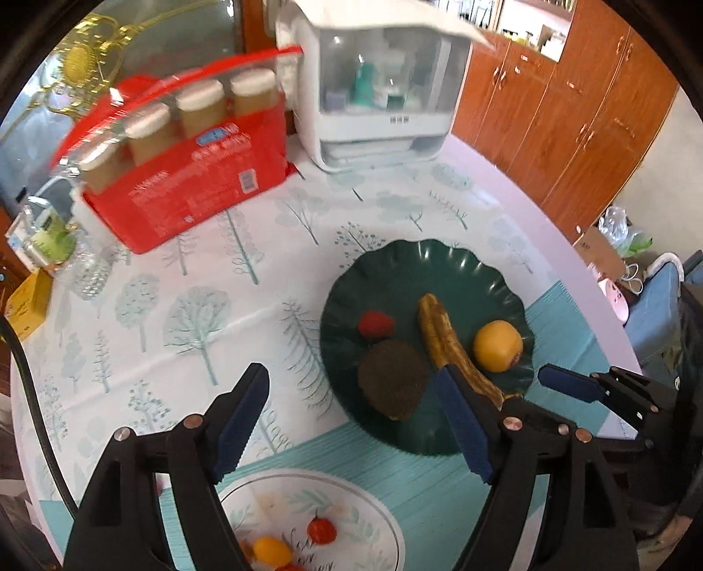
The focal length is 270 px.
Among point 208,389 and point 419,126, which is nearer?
point 208,389

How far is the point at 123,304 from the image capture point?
28.0cm

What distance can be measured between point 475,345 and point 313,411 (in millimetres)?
177

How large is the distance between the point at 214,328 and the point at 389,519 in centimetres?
27.6

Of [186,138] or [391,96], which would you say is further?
[391,96]

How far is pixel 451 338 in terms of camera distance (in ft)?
0.803

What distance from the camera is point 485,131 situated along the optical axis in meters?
1.521

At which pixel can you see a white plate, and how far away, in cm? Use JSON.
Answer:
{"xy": [352, 510], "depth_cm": 19.9}

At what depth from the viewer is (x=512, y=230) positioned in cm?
37.9

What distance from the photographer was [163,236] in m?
0.318

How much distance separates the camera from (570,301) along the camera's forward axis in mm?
323

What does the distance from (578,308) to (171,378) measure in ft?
1.890

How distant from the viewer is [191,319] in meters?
0.279

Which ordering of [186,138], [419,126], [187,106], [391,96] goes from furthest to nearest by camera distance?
[419,126], [391,96], [186,138], [187,106]

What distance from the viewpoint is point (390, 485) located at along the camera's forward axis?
8.39 inches

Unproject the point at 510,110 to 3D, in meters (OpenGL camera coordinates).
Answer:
(1.067, 1.247, -1.230)

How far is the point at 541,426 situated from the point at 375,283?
0.719 ft

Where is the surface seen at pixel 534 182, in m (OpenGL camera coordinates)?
(1.242, 0.774, -1.389)

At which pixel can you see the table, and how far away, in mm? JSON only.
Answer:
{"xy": [185, 308], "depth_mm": 286}
